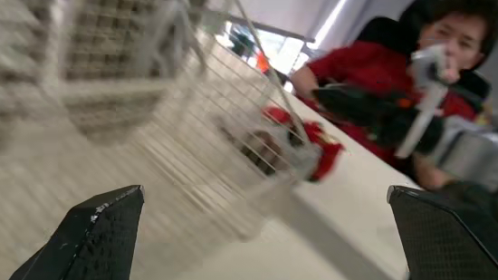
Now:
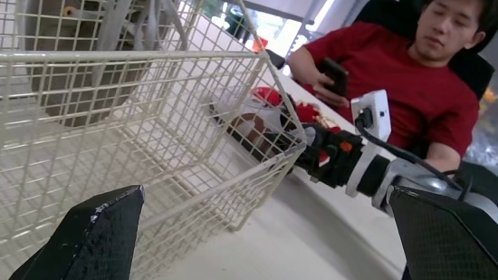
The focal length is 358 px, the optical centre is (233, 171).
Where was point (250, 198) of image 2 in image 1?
[262, 209]
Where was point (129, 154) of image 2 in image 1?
[149, 170]
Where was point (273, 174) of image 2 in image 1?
[284, 187]
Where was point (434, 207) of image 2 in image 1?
on the gripper
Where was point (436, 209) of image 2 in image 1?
on the gripper
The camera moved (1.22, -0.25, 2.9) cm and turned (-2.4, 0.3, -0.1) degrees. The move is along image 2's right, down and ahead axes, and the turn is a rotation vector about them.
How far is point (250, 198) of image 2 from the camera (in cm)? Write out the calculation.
Match in image 1: (262, 209)
Lens distortion: small
With the camera's turn undone = (262, 209) rotated by (2.4, -0.3, 0.1) degrees = (260, 194)
Disparity in x = 260 − 250 = 10 px
Pixels from centre = 260 − 233 = 27 px
Depth = (focal length × move right − pixels from centre × move ahead) / disparity = (358 × 1.22 − 27 × 2.9) / 10 = (436.76 − 78.3) / 10 = 358.46 / 10 = 35.8 cm
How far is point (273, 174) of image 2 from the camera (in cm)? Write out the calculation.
Match in image 1: (284, 187)
Lens distortion: small
With the camera's turn undone = (284, 187) rotated by (2.4, -0.3, 0.1) degrees = (282, 172)
Disparity in x = 282 − 273 = 9 px, too small to triangulate
Depth by eye ≈ 35.2 cm
